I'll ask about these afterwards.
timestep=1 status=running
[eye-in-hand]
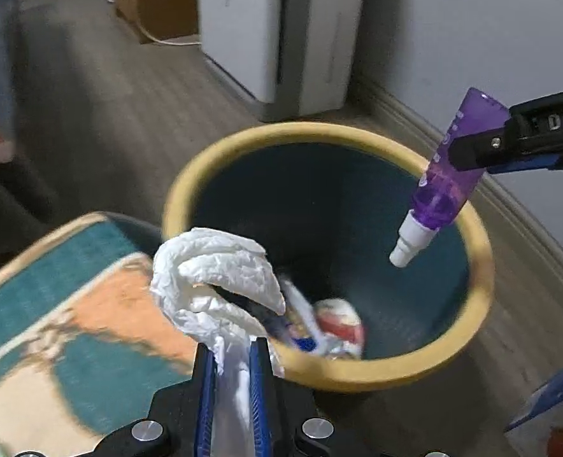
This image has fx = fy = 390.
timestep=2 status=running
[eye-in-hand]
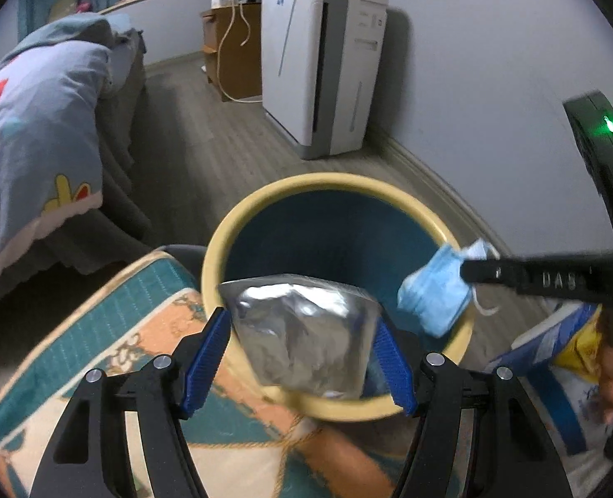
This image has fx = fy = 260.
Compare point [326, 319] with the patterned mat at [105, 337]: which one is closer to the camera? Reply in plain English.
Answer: It looks like point [326, 319] is nearer.
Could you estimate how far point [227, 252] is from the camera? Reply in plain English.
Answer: It's about 22.9 centimetres away.
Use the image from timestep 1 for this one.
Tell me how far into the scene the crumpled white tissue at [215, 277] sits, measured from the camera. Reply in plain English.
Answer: 12.7 centimetres.
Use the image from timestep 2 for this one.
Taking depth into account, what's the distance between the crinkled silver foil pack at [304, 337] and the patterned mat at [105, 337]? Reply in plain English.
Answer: My estimate is 21.9 centimetres.
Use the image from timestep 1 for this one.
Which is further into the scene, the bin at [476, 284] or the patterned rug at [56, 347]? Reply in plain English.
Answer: The bin is further away.
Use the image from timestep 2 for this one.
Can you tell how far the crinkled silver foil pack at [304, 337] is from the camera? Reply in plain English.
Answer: The crinkled silver foil pack at [304, 337] sits about 11.0 centimetres away.
